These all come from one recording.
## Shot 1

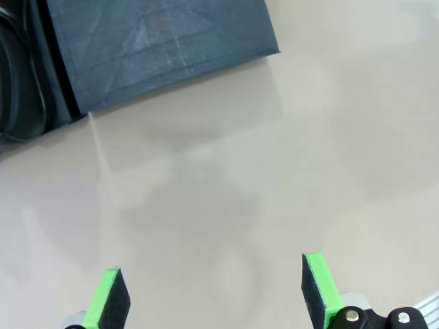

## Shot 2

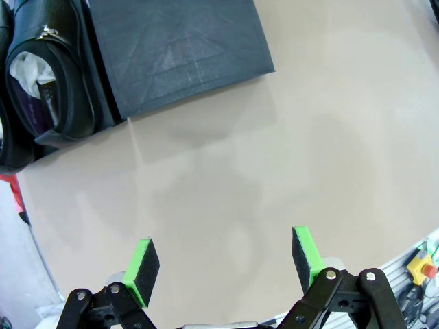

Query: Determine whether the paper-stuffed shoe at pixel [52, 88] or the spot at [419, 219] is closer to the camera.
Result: The paper-stuffed shoe at pixel [52, 88]
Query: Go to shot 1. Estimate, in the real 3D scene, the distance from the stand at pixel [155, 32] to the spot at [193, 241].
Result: 23.8 cm
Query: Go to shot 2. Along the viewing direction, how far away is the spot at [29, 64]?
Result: 19.7 cm
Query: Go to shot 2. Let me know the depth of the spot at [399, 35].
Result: 38.5 cm
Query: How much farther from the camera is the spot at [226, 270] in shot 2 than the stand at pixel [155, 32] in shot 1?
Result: 8.6 cm
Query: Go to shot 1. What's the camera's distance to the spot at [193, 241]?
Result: 37.4 cm
